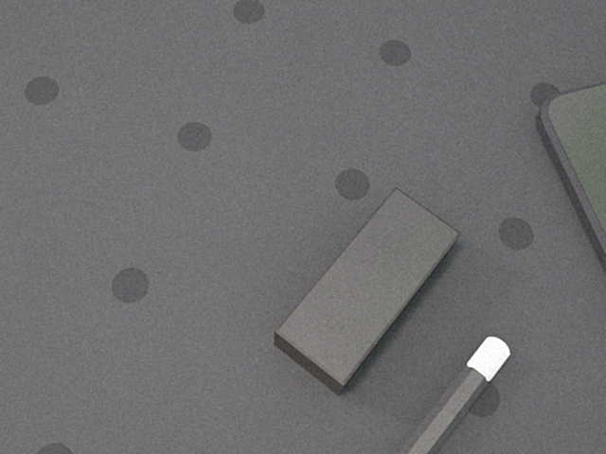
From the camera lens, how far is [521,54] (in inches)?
10.58

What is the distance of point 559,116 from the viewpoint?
0.249 metres

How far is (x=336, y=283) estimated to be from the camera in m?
0.214

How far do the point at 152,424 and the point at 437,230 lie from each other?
0.099 m

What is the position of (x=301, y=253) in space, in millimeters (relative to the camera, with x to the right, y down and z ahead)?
(0, 8, 235)

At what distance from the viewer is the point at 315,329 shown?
0.208 metres

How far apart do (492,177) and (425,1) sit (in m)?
0.074

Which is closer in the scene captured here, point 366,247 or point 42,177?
point 366,247

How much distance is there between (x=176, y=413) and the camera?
21.4cm

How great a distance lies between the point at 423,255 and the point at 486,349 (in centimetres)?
3.3

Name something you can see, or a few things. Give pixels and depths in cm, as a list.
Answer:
- block [365, 290]: 21.3 cm

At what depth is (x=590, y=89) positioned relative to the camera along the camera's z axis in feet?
0.834

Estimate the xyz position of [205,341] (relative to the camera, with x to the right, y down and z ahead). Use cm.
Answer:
(-2.9, 3.4, 22.3)

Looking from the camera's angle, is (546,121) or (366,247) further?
(546,121)

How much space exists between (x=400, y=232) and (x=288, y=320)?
1.67 inches

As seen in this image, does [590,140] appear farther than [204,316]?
Yes

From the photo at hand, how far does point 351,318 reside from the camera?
21.0 centimetres

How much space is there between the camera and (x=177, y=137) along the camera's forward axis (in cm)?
24.9
